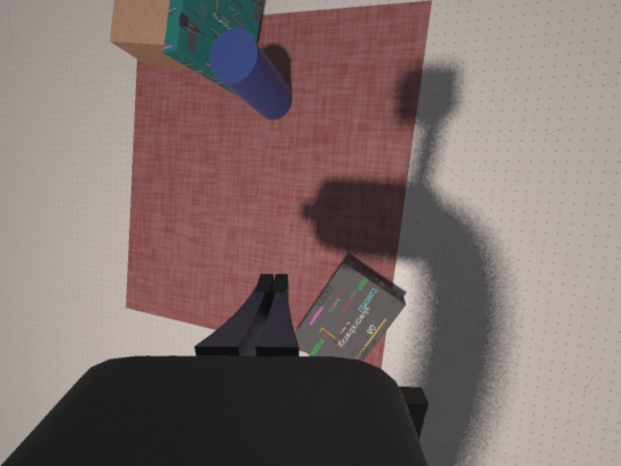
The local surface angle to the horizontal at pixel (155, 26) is 0 deg.
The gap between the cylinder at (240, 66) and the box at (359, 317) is 16.4 cm.
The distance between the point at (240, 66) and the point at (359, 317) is 23.6 cm.
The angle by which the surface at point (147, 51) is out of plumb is 0 deg.
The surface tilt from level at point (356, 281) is 0 deg.
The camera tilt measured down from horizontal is 75 deg.
